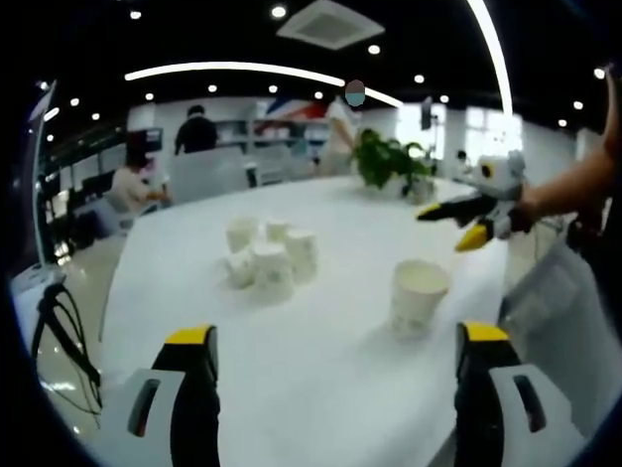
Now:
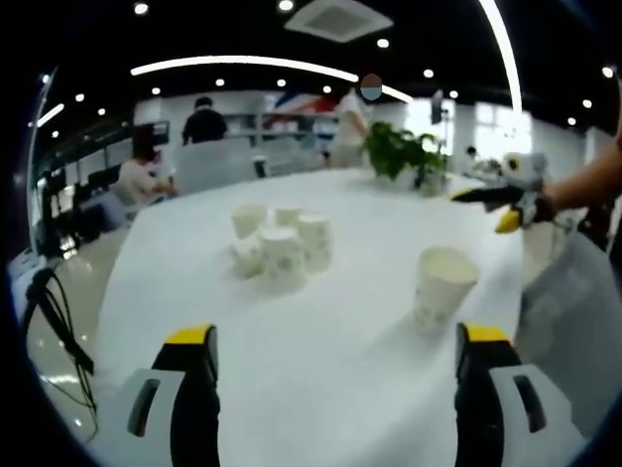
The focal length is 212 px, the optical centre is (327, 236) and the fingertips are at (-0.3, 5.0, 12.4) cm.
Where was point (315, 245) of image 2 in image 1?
[303, 258]
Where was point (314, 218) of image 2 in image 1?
[301, 233]
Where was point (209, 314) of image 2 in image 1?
[207, 320]
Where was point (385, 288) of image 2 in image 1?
[366, 297]
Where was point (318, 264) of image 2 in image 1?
[306, 276]
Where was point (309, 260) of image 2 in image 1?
[296, 273]
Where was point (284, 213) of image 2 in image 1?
[273, 228]
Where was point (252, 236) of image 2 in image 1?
[244, 251]
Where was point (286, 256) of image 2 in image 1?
[275, 270]
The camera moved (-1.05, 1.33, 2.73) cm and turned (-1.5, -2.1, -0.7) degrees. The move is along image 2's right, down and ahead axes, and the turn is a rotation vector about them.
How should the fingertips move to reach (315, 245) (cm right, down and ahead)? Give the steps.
Same point in image 1: (303, 258)
Lens distortion: small
Corrected for the turn = (303, 258) rotated by (1.5, 2.1, 0.7) degrees = (311, 252)
Disparity in y = 252 - 245 = 7 px, too small to triangulate
Depth by eye ≈ 32.2 cm
Right of the camera = (x - centre x) × depth / focal length = (315 - 327) × 32.2 / 212 = -1.8 cm
Down from the camera = (y - centre y) × depth / focal length = (245 - 236) × 32.2 / 212 = 1.4 cm
Offset = (right, down, depth) - fingertips = (-1.8, 1.4, 32.2) - (-0.3, 5.0, 12.4) = (-1.5, -3.6, 19.8) cm
If I closed now, would that point be between the fingertips? no
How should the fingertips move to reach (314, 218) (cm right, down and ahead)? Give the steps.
Same point in image 1: (301, 233)
Lens distortion: small
Corrected for the turn = (301, 233) rotated by (1.5, 2.1, 0.7) degrees = (309, 227)
Disparity in y = 227 - 218 = 9 px, too small to triangulate
Depth by eye ≈ 32.9 cm
Right of the camera ≈ -1.9 cm
Down from the camera ≈ -2.9 cm
Offset = (right, down, depth) - fingertips = (-1.9, -2.9, 32.9) - (-0.3, 5.0, 12.4) = (-1.6, -7.9, 20.5) cm
If I closed now, would that point be between the fingertips? no
